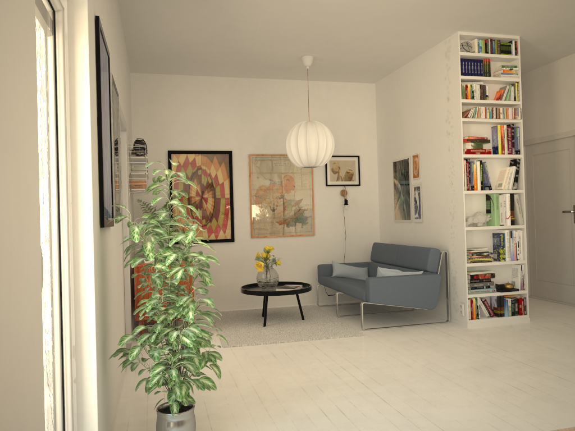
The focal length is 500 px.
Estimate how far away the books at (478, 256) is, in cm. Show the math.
Edges: (467, 256), (490, 256)
Real size ≈ 23.1 cm
Size in the image = 490 - 467 = 23 px
Depth = focal length * real size / size in the image = 500 * 23.1 / 23 = 502.2 cm
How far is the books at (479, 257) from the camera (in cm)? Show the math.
Edges: (467, 257), (491, 257)
Real size ≈ 24.3 cm
Size in the image = 491 - 467 = 24 px
Depth = focal length * real size / size in the image = 500 * 24.3 / 24 = 506.2 cm
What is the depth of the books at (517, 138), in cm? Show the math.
Edges: (516, 126), (518, 154)
Real size ≈ 29.0 cm
Size in the image = sqrt((518 - 516)^2 + (154 - 126)^2) = 28 px
Depth = focal length * real size / size in the image = 500 * 29.0 / 28 = 517.9 cm
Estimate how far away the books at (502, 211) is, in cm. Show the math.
Edges: (502, 193), (503, 225)
Real size ≈ 32.5 cm
Size in the image = sqrt((503 - 502)^2 + (225 - 193)^2) = 32 px
Depth = focal length * real size / size in the image = 500 * 32.5 / 32 = 507.8 cm
